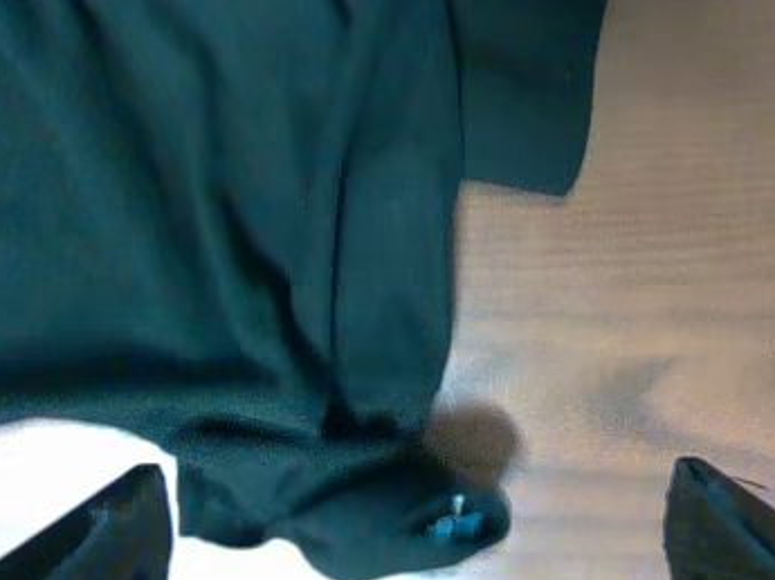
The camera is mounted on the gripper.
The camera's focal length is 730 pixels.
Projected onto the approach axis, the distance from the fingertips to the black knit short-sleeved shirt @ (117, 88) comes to 23.4 centimeters.
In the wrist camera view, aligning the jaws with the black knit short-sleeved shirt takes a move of 12.5 centimeters left and 0.8 centimeters up.
